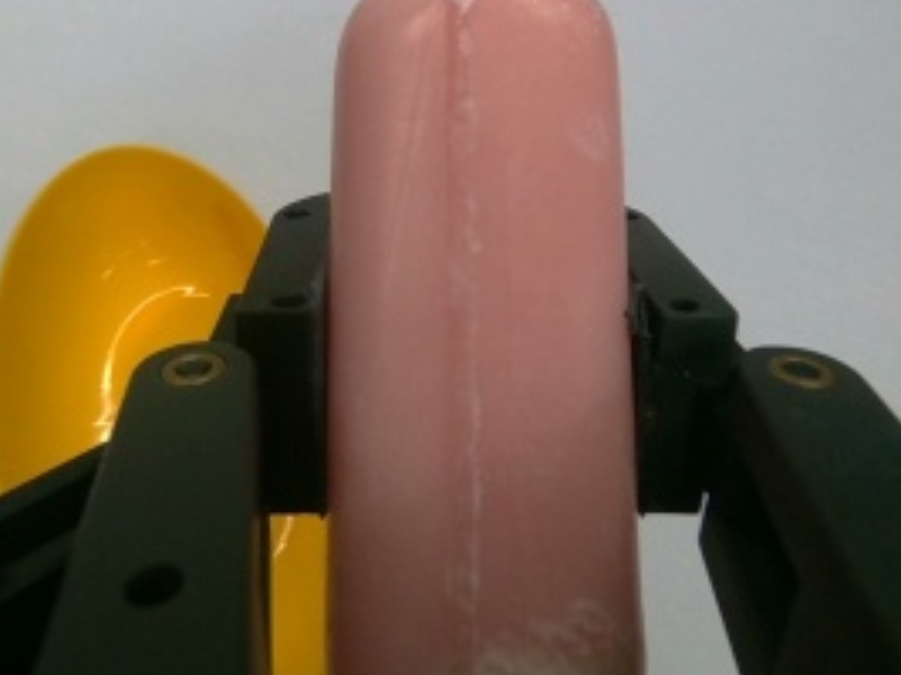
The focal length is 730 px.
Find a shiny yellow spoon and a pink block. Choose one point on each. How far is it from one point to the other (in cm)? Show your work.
Shiny yellow spoon: pixel (136, 237), depth: about 18.1 cm
Pink block: pixel (480, 366), depth: about 7.6 cm
Offset in the image plane: about 7.7 cm
Depth offset = 18.1 - 7.6 = 10.5 cm
Distance = sqrt(offset in the image plane^2 + depth offset^2) = sqrt(7.7^2 + 10.5^2) = 13.0 cm
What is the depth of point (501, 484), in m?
0.073
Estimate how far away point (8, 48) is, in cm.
24.9
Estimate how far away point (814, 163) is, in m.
0.250
